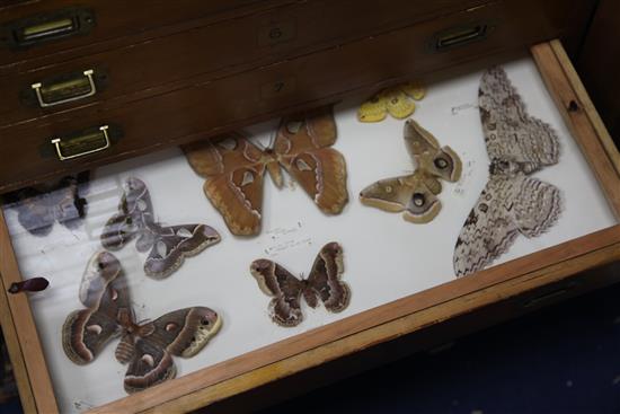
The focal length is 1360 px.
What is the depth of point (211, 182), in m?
1.589
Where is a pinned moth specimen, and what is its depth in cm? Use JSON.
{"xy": [508, 178], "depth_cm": 160.0}
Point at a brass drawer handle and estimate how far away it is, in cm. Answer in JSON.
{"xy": [65, 90], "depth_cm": 143.8}
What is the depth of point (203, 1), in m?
1.405
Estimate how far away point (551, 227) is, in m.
1.573
